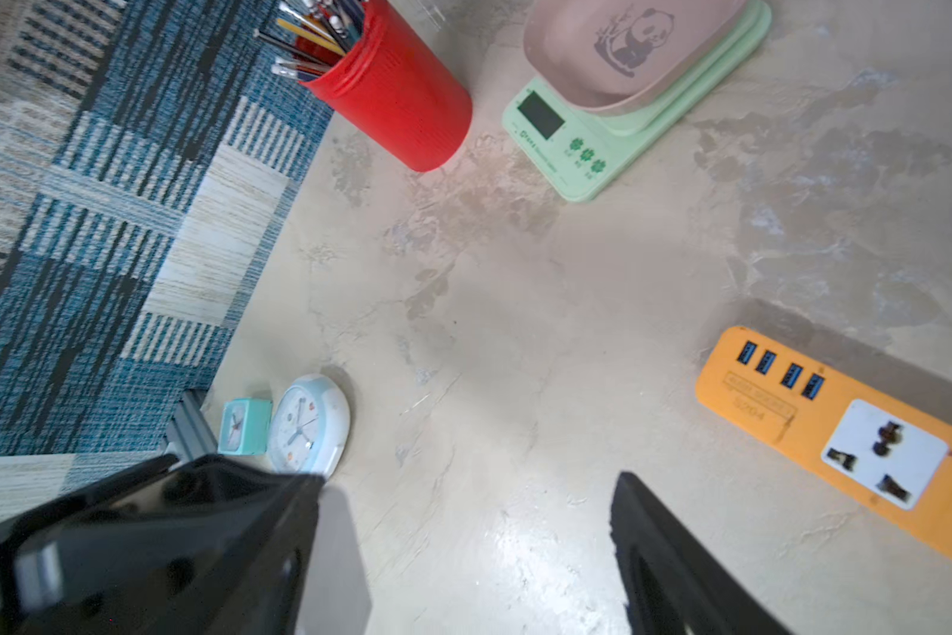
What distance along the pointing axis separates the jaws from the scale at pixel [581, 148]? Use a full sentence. Projected onto the approach axis, the distance from the fingertips to the scale at pixel [581, 148] comes to 28.3 centimeters.
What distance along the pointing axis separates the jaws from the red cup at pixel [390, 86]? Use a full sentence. Projected onto the approach axis, the distance from the fingertips to the red cup at pixel [390, 86] comes to 33.4 centimeters.
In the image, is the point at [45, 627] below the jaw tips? Yes.
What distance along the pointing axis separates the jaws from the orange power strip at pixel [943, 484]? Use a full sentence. Projected onto the approach axis, the distance from the fingertips to the orange power strip at pixel [943, 484] comes to 6.2 centimeters.
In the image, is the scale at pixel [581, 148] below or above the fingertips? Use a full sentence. The scale at pixel [581, 148] appears above the fingertips in the image.
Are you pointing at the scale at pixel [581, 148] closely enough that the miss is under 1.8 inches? No
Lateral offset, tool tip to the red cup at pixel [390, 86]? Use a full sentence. The horizontal offset in the image from the tool tip to the red cup at pixel [390, 86] is 7.1 centimeters left.
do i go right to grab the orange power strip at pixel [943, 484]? Yes
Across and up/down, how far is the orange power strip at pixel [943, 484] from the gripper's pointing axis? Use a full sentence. The alignment correction needed for the orange power strip at pixel [943, 484] in the gripper frame is 21.6 centimeters right and 7.3 centimeters down.
